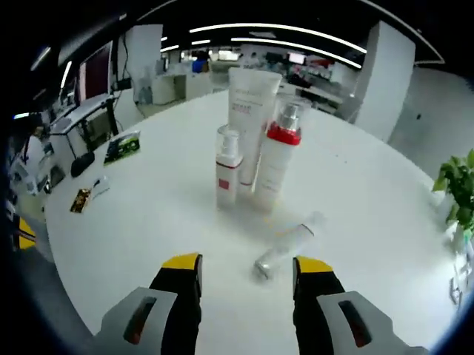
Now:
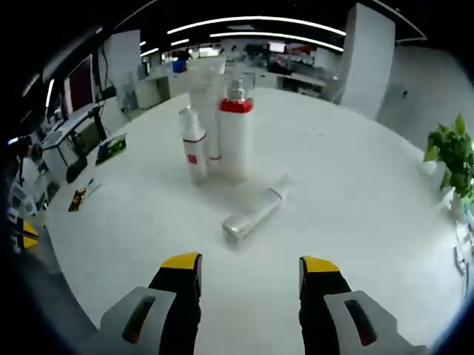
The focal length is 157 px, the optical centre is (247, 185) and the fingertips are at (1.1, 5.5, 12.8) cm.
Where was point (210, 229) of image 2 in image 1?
[238, 263]
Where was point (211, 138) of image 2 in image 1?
[247, 163]
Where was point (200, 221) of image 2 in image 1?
[226, 252]
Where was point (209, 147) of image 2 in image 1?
[243, 172]
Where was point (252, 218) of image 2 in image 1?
[284, 255]
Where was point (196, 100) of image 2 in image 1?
[237, 119]
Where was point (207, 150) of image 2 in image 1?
[240, 175]
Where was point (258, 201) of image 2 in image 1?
[293, 239]
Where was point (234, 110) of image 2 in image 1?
[282, 140]
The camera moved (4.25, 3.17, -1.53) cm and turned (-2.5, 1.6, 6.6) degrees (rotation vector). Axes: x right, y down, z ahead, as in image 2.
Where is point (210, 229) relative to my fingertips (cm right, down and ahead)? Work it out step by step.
Match in image 1: (238, 263)
Lens distortion: small
Corrected for the turn = (238, 263) rotated by (2.5, -1.6, -6.6) degrees = (242, 255)
Shift in x = 242 - 210 = 32 px
Pixels from centre = 242 - 247 = -5 px
Depth = (focal length · move right - pixels from centre · move ahead) / shift = (157 · 4.25 - (-5) · (-1.53)) / 32 = (667.25 - 7.65) / 32 = 659.6 / 32 = 20.6 cm
Right of the camera ≈ -5.0 cm
Down from the camera ≈ 6.1 cm
Offset = (right, down, depth) - fingertips = (-5.0, 6.1, 20.6) - (1.1, 5.5, 12.8) = (-6.1, 0.6, 7.8) cm
Is that point where the fingertips would close? no
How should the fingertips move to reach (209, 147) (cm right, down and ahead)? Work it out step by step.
Match in image 1: (243, 172)
Lens distortion: small
Corrected for the turn = (243, 172) rotated by (2.5, -1.6, -6.6) degrees = (237, 166)
Shift in x = 237 - 209 = 28 px
Pixels from centre = 237 - 247 = -10 px
Depth = (focal length · move right - pixels from centre · move ahead) / shift = (157 · 4.25 - (-10) · (-1.53)) / 28 = (667.25 - 15.3) / 28 = 651.95 / 28 = 23.3 cm
Right of the camera ≈ -5.7 cm
Down from the camera ≈ -5.9 cm
Offset = (right, down, depth) - fingertips = (-5.7, -5.9, 23.3) - (1.1, 5.5, 12.8) = (-6.8, -11.4, 10.5) cm
Is that point where the fingertips would close? no
